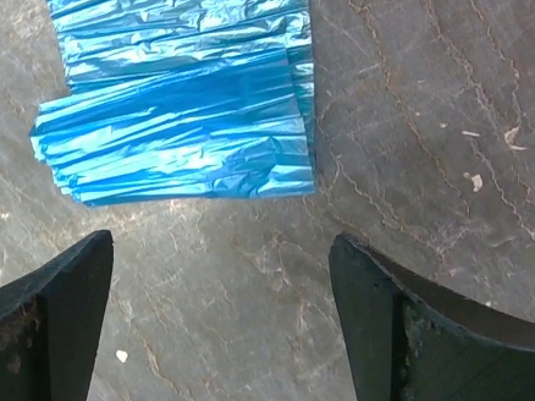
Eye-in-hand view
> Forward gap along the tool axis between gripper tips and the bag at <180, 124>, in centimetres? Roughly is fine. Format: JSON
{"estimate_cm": 7}
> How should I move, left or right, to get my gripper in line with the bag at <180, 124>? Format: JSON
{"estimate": "left"}
